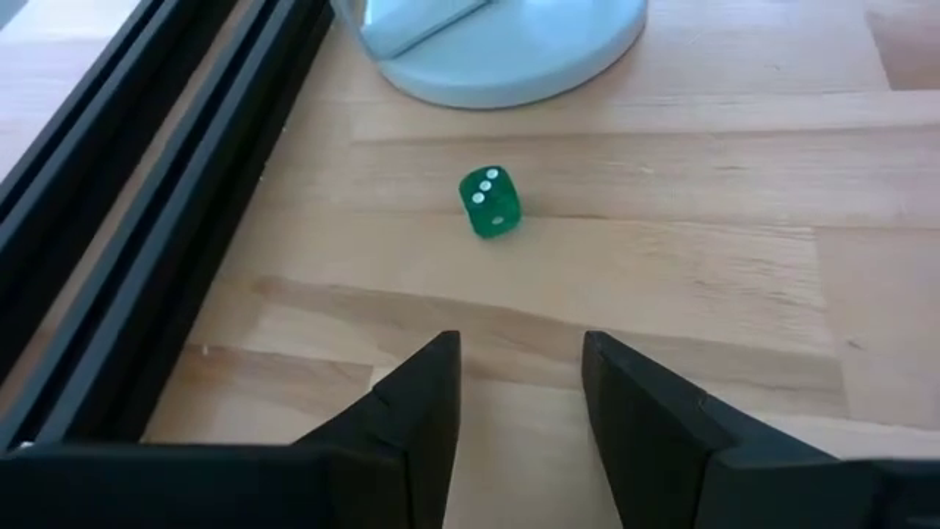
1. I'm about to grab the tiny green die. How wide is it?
14 mm
